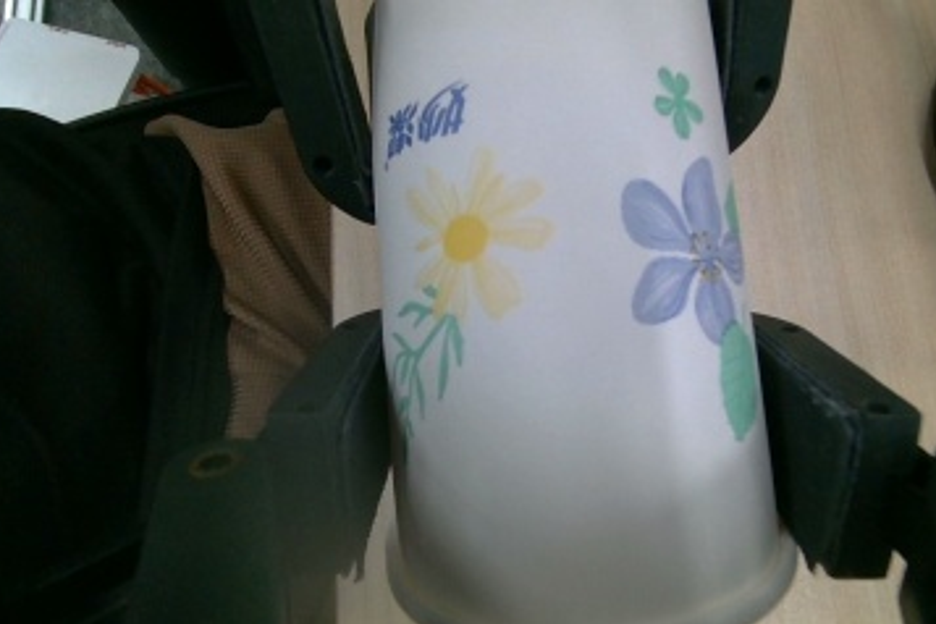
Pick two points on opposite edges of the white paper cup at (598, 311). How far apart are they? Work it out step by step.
Physical size ≈ 4.2 cm
Endpoints: (383, 319), (744, 306)
Size in pixels = sqrt((744 - 383)^2 + (319 - 306)^2) = 361 px
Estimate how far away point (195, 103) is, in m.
0.356
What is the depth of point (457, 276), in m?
0.060
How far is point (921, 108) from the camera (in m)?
0.169
